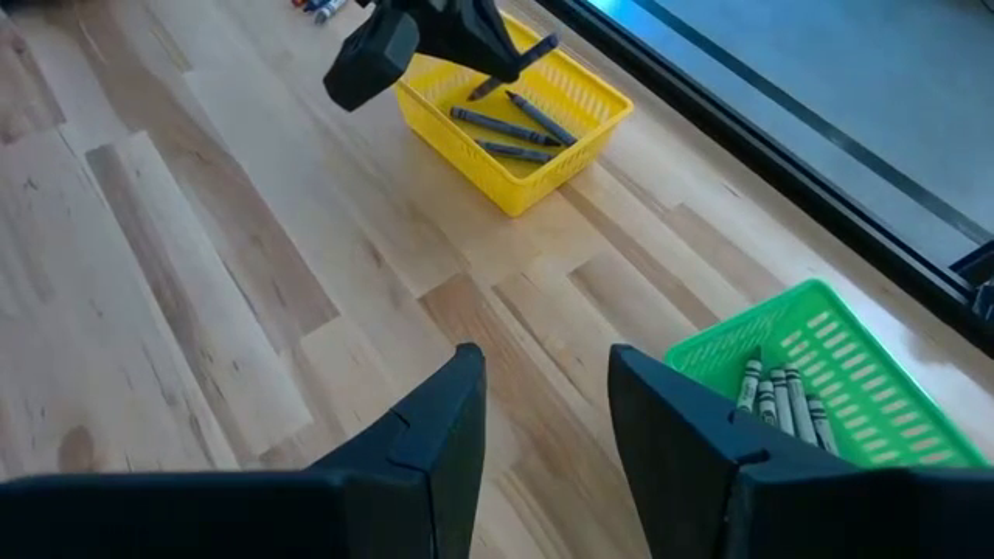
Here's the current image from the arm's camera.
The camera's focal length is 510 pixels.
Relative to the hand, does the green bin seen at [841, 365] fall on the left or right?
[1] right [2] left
1
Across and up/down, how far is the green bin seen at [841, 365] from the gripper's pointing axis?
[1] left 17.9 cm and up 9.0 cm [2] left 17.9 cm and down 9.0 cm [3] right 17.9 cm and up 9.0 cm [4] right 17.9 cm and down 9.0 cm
4
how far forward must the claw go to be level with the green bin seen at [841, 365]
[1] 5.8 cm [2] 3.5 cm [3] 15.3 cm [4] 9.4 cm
3
